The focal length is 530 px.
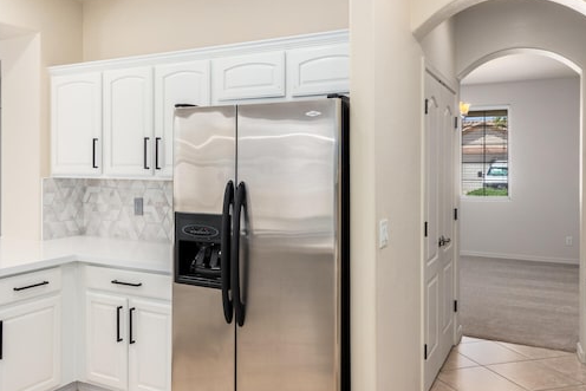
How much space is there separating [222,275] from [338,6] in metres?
1.82

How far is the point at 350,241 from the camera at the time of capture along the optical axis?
2.34m

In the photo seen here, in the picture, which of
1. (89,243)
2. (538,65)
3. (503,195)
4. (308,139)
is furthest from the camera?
(503,195)

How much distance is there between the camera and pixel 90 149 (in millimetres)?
3589

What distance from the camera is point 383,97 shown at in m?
2.39

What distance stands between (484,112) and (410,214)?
6530 mm

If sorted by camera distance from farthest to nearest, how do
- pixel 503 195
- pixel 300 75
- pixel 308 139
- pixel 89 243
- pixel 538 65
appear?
pixel 503 195, pixel 538 65, pixel 89 243, pixel 300 75, pixel 308 139

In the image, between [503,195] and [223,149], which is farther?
[503,195]

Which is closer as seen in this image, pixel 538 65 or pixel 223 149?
pixel 223 149

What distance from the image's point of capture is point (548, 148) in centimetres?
825

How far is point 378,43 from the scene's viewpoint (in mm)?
2303

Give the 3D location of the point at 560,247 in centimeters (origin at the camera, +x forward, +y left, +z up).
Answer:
(820, -403, -79)

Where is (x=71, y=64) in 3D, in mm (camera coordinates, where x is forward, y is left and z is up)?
(3841, 1652, 979)

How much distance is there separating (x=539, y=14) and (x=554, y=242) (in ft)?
16.5

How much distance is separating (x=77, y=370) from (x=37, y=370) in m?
0.29

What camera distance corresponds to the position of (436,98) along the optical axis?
3587 millimetres

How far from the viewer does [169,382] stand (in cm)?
291

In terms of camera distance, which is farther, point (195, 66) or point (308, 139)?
point (195, 66)

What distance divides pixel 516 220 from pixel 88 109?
276 inches

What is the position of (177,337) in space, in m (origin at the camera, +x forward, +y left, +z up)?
(2.63, 0.58, -0.72)

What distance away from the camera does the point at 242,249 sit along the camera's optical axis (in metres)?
2.41

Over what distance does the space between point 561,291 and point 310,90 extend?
16.6 feet

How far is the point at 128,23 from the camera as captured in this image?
3892 mm
